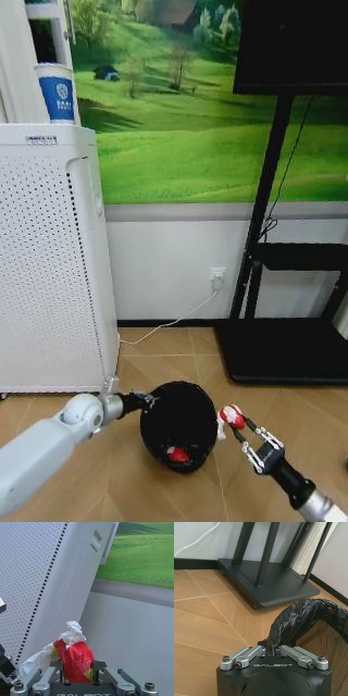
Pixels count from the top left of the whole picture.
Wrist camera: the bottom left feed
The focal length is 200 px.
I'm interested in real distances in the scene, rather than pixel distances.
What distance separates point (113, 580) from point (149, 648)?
0.420 metres

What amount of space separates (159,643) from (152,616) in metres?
0.137

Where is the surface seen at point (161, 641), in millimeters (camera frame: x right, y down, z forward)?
(344, 153, 940)

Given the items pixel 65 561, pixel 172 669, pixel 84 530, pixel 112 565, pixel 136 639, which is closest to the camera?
pixel 65 561

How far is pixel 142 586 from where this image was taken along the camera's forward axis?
1.053 metres

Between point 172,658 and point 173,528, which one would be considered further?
point 173,528

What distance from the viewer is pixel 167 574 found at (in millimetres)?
1011

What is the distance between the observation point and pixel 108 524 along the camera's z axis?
0.940 m

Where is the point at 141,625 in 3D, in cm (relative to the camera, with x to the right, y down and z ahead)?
(26.8, 8.1, 100.3)

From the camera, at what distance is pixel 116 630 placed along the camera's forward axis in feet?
3.461

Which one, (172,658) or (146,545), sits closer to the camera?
(172,658)

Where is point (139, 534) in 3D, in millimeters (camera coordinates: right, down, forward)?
(287, -415, 1143)

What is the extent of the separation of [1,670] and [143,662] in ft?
2.455

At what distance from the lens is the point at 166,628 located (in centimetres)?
94.5

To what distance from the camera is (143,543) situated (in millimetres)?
1117

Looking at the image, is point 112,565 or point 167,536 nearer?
point 167,536

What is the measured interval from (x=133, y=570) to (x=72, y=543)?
468mm

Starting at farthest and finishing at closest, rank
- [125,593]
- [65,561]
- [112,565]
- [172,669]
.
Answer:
[112,565]
[125,593]
[172,669]
[65,561]

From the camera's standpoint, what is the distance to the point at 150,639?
96.5 cm

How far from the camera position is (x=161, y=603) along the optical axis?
3.233ft

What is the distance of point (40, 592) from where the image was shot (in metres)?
0.706

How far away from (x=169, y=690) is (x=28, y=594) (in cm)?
72.6

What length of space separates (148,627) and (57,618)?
468mm
